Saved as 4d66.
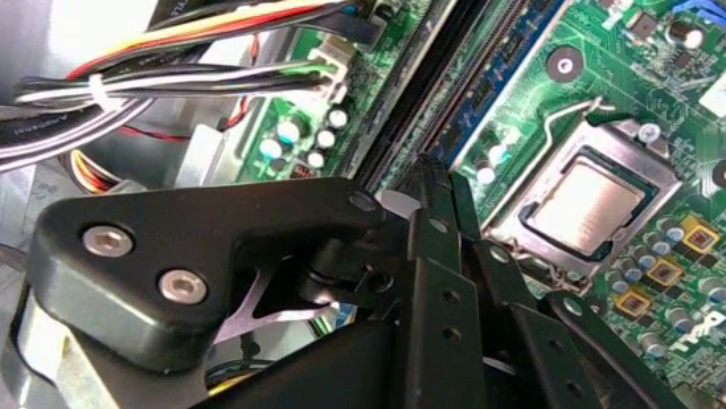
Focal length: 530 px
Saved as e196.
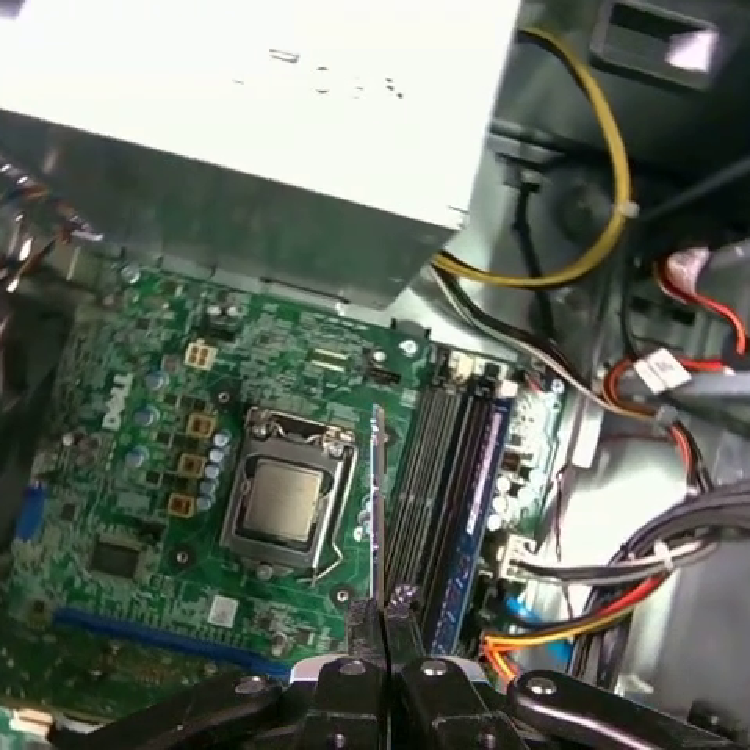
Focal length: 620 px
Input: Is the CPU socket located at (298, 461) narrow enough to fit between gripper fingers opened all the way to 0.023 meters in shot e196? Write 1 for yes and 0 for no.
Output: 0
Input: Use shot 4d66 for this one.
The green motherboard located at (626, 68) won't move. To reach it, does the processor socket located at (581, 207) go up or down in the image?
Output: up
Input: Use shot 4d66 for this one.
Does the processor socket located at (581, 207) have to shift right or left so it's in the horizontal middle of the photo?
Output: left
